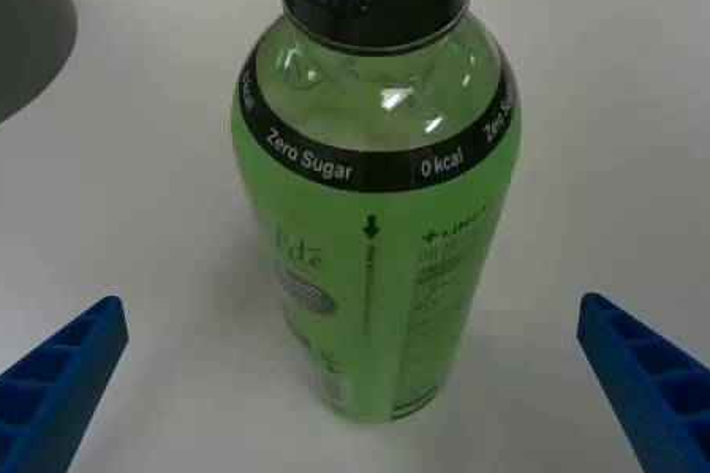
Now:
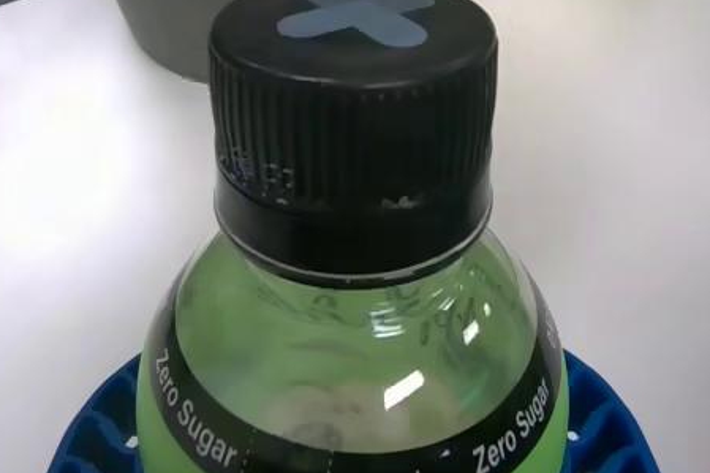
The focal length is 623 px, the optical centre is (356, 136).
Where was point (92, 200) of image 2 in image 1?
out of view
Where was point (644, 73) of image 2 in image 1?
out of view
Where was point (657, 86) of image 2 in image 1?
out of view
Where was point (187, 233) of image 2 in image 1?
out of view
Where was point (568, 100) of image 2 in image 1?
hidden
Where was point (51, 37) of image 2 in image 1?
out of view
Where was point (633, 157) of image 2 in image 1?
hidden
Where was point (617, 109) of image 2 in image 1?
hidden
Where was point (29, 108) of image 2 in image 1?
out of view
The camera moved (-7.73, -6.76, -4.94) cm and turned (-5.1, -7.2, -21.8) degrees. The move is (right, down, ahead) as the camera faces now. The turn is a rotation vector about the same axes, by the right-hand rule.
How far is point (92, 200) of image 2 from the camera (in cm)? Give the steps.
Same point in image 1: out of view, so can't triangulate
Depth by eye ≈ 34.3 cm
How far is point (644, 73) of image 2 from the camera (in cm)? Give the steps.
Same point in image 1: out of view, so can't triangulate
Depth by eye ≈ 43.3 cm
